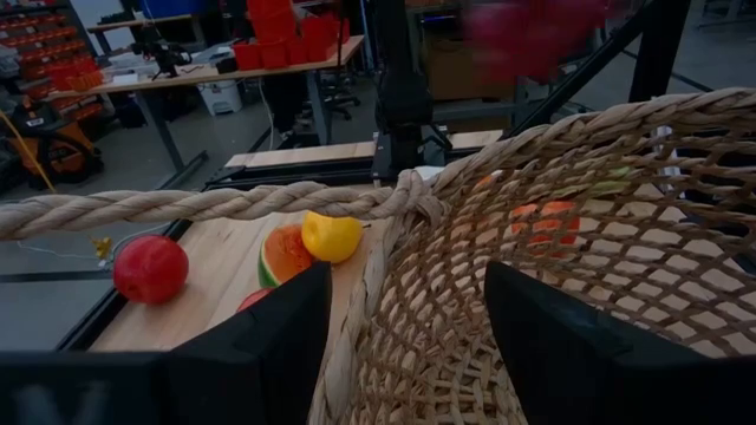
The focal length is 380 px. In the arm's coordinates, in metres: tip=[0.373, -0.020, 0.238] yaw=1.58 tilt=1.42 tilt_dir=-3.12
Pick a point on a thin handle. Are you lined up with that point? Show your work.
Thin handle: pixel (202, 203)
Where the gripper would land if lowered straight down: below the picture
Gap right in the picture: about -0.063 m
Gap up in the picture: about 0.019 m
Picture right, in the arm's axes = (cos(yaw), sin(yaw)) = (cos(1.58), sin(1.58)) = (-0.009, 1.000)
Picture up, in the arm's axes = (-sin(yaw), cos(yaw)) = (-1.000, -0.009)
Move = gap right * picture right + gap up * picture up = -0.063 * (-0.009, 1.000) + 0.019 * (-1.000, -0.009) = (-0.018, -0.063) m
Target = tip + move = (0.373, -0.020) + (-0.018, -0.063) = (0.355, -0.083) m
Length of the move = sqrt((-0.018)^2 + (-0.063)^2) = 0.066 m
Lined up (within 0.02 m)? 0.066 >= 0.02, so no
